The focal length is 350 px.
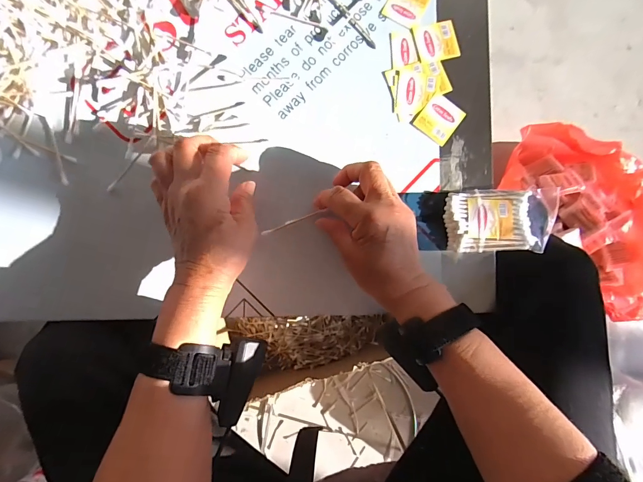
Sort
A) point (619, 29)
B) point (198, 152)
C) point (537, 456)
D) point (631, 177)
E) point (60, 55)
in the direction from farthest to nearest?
point (619, 29)
point (631, 177)
point (60, 55)
point (198, 152)
point (537, 456)

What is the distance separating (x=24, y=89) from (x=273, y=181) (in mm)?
252

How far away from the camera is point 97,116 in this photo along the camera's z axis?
1.124 ft

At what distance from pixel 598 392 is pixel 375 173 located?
0.275 meters

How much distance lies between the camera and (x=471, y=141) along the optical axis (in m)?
0.365

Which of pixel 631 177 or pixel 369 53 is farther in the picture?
pixel 631 177

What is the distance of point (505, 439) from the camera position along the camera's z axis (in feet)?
0.760

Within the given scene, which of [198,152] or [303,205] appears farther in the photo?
[303,205]

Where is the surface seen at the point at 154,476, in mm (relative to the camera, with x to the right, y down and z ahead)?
(-107, 150, 222)

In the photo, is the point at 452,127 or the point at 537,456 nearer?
the point at 537,456

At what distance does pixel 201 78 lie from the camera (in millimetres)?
348

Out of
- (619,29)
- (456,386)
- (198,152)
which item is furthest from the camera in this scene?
(619,29)

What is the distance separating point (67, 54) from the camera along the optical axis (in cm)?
34.1

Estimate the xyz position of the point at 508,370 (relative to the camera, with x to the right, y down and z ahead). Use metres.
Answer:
(0.141, 0.098, 0.261)

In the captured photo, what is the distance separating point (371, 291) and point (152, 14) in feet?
1.139

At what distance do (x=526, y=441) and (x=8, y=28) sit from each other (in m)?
0.542

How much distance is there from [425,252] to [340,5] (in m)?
0.272

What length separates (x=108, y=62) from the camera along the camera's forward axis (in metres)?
0.346

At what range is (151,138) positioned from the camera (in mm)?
336

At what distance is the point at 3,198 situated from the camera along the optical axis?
1.281 feet

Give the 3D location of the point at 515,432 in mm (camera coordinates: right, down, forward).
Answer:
(128, 127, 230)

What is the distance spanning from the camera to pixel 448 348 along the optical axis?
267 millimetres

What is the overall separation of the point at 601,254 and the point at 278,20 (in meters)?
0.771
